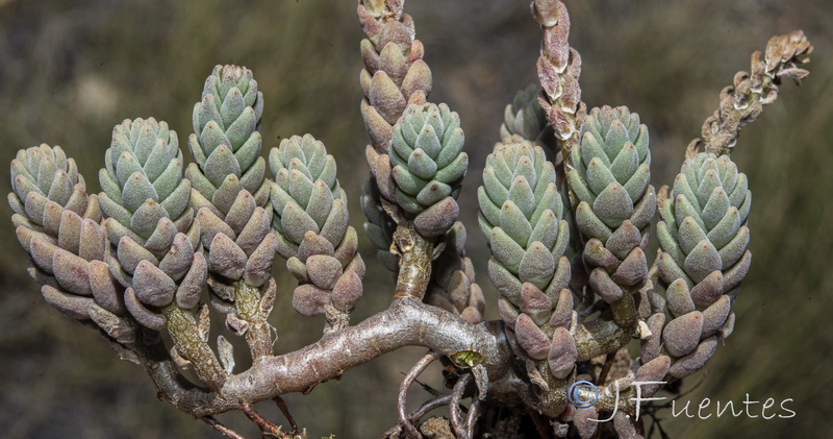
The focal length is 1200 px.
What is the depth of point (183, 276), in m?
0.156
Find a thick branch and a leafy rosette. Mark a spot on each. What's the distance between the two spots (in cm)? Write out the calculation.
Thick branch: at (357, 352), depth ≈ 16.0 cm
Leafy rosette: at (529, 252), depth ≈ 15.1 cm
Offset in the image plane ≈ 2.6 cm
Depth offset = 16.0 - 15.1 = 0.9 cm
Total distance = √(offset in the image plane² + depth offset²) = √(2.6² + 0.9²) = 2.8 cm
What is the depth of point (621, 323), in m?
0.163
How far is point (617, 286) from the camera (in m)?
0.160
